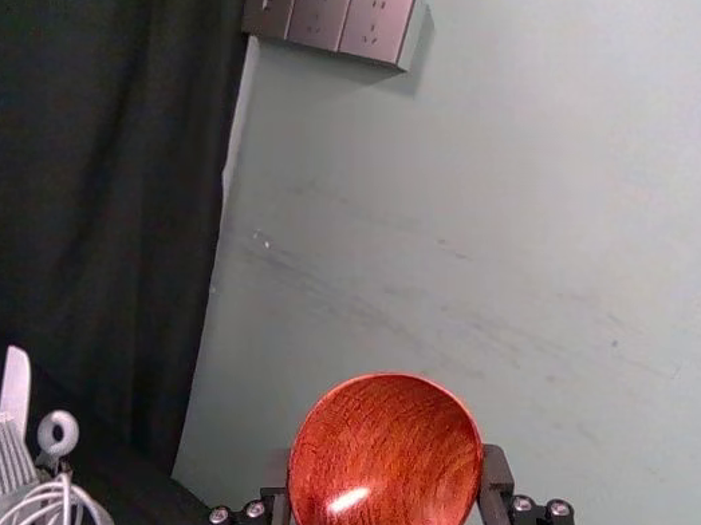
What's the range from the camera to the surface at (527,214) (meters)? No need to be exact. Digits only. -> 0.63
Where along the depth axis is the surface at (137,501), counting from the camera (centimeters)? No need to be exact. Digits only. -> 50
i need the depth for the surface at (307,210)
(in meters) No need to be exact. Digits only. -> 0.79
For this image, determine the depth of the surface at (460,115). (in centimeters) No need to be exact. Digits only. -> 66
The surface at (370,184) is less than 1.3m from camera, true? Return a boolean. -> True
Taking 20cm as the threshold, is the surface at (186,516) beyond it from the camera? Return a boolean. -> True
